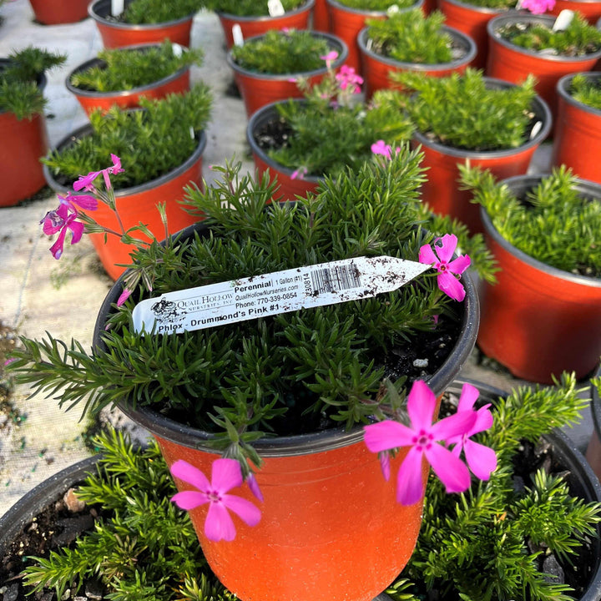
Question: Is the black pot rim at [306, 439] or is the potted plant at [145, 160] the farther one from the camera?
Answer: The potted plant.

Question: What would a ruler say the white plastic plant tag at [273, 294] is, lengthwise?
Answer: Roughly 14.5cm at its longest.

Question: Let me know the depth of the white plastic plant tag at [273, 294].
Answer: Approximately 40.3cm.

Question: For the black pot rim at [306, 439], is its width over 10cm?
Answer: Yes.

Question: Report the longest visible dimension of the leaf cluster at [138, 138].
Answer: Approximately 14.3cm.

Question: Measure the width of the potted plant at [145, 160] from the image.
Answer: Close to 16.1cm.

